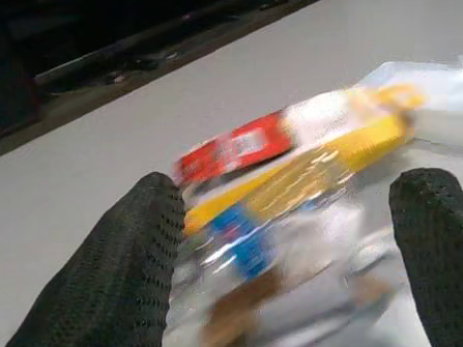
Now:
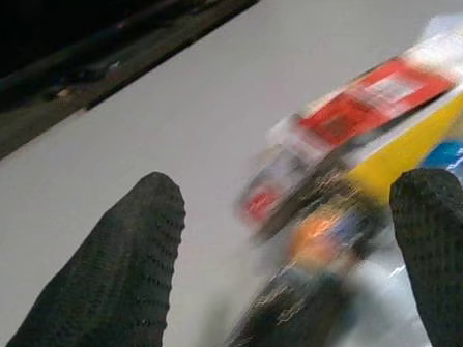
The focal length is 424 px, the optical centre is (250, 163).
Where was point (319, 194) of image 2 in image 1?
hidden
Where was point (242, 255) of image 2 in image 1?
hidden
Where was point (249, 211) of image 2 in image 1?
hidden
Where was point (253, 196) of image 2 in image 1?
hidden
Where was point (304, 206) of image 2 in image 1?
hidden
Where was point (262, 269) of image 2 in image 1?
hidden
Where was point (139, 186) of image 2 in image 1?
on the gripper
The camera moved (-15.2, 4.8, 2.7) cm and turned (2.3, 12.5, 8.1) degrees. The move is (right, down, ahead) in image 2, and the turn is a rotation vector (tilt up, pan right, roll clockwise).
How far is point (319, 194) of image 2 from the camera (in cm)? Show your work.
In image 1: hidden, so can't triangulate
Estimated depth: about 20.6 cm
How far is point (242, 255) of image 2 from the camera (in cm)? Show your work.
In image 1: hidden, so can't triangulate
Estimated depth: about 24.8 cm
